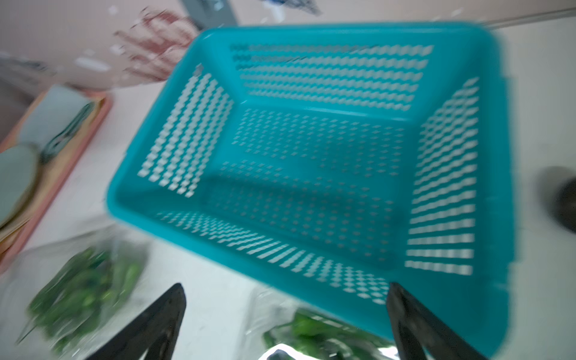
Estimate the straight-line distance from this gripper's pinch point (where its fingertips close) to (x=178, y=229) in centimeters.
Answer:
13.1

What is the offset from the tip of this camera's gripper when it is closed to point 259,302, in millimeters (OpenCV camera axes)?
(-32, 89, 148)

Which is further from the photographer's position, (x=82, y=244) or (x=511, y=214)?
(x=82, y=244)

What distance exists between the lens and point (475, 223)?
0.145 meters

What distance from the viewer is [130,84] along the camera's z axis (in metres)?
0.491

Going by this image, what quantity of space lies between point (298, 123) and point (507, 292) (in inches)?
10.56

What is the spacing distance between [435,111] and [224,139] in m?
0.294

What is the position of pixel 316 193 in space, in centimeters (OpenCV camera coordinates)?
(4.2, 1.8, 27.2)

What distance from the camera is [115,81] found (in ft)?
1.593

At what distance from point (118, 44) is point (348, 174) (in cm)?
50.8

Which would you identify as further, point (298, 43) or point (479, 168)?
point (298, 43)

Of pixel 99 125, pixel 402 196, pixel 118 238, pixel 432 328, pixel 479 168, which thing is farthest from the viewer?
pixel 99 125

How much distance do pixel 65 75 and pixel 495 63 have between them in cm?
78.0

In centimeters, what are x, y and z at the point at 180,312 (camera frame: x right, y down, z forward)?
(-4.8, 5.7, 9.2)

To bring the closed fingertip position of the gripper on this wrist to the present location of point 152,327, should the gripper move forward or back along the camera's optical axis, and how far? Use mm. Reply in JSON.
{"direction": "back", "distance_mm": 22}

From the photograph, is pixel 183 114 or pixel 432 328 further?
pixel 183 114

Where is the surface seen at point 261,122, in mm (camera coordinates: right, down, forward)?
(-40, -87, 335)

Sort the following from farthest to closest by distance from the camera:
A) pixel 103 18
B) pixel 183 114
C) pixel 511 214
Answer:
1. pixel 103 18
2. pixel 183 114
3. pixel 511 214

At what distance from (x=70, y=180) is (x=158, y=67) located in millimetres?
275

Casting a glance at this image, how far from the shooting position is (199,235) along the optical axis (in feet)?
0.601

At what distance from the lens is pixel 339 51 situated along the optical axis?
237mm

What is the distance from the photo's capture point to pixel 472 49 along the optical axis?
18.9 centimetres

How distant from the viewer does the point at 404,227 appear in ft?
0.748

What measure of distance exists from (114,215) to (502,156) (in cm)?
34.2

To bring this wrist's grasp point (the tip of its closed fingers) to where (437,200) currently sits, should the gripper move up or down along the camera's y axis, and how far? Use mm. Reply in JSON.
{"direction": "up", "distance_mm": 31}

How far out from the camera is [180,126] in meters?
0.277

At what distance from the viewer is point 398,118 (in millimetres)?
276
